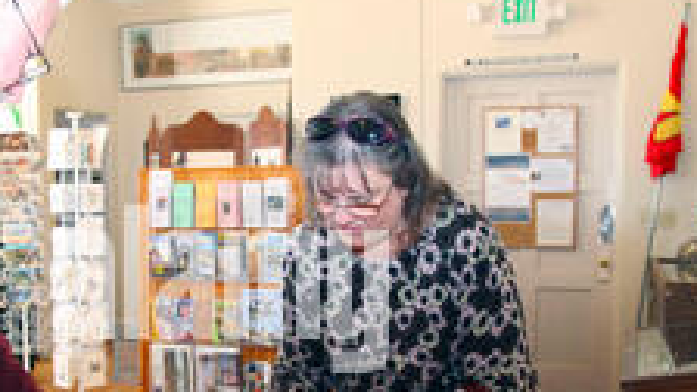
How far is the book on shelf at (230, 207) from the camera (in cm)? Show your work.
Endpoints: (228, 179), (229, 228)
Physical span ≈ 25.8 cm
Apparent span = sqrt((229 - 228)^2 + (228 - 179)^2) = 49 px
Focal length ≈ 910 px
Distance = focal length * physical span / apparent span = 910 * 25.8 / 49 = 479.1 cm
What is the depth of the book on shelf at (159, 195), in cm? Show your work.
Endpoints: (160, 169), (160, 228)
Physical span ≈ 32.0 cm
Apparent span = 228 - 169 = 59 px
Distance = focal length * physical span / apparent span = 910 * 32.0 / 59 = 493.6 cm
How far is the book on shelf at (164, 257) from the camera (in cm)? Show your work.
Endpoints: (163, 233), (163, 276)
Physical span ≈ 23.3 cm
Apparent span = 276 - 233 = 43 px
Distance = focal length * physical span / apparent span = 910 * 23.3 / 43 = 493.1 cm
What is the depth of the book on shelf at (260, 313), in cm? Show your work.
Endpoints: (263, 287), (263, 345)
Physical span ≈ 30.4 cm
Apparent span = 345 - 287 = 58 px
Distance = focal length * physical span / apparent span = 910 * 30.4 / 58 = 477.0 cm
